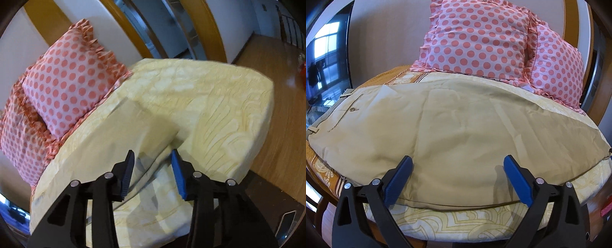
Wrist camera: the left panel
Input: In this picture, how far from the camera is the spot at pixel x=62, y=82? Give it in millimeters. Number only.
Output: 297
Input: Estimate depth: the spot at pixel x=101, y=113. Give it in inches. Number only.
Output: 11.6
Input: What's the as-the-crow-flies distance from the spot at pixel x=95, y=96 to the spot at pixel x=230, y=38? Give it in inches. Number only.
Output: 68.3
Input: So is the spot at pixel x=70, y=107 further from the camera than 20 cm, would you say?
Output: yes
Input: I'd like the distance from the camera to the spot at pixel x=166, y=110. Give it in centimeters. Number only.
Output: 16.8
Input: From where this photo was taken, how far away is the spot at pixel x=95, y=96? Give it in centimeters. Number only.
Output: 36.0
